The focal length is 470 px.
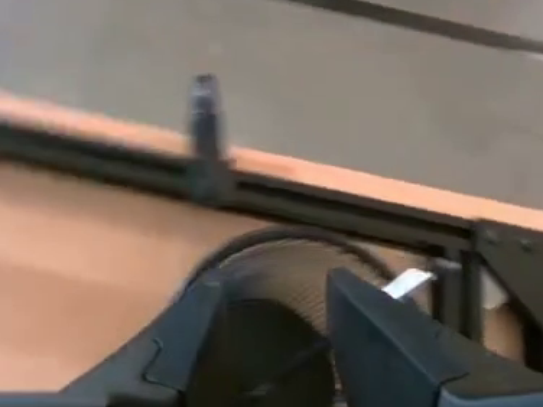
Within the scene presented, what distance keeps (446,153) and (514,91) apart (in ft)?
1.14

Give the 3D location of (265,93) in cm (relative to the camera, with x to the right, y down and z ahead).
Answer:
(-2.1, -30.9, 132.3)

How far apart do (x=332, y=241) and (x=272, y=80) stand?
117.9 cm

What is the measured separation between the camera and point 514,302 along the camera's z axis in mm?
247

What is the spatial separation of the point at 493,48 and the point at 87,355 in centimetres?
163.4

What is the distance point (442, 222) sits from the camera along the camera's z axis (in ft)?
0.84

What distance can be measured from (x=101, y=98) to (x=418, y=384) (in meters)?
1.28

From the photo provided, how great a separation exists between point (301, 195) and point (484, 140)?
1.29 meters

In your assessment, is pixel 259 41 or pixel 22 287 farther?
pixel 259 41

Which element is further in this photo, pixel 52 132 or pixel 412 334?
pixel 52 132

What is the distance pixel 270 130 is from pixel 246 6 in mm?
438

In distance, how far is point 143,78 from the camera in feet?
4.15

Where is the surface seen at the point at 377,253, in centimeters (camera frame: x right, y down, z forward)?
(5.5, 2.6, 25.1)

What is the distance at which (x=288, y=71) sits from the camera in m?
1.37

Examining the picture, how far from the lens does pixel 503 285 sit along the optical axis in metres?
0.25

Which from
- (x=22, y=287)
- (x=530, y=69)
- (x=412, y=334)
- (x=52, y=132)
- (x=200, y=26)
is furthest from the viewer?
(x=530, y=69)

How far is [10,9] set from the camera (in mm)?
1285

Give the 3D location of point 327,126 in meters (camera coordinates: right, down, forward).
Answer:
(0.150, -0.213, 1.315)

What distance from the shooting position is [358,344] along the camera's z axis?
86 millimetres

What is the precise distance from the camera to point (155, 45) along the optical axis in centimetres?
131.5

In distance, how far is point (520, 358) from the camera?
24.5 centimetres

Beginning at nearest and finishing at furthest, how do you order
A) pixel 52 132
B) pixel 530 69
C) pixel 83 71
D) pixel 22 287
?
pixel 22 287, pixel 52 132, pixel 83 71, pixel 530 69

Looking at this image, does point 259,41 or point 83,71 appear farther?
point 259,41
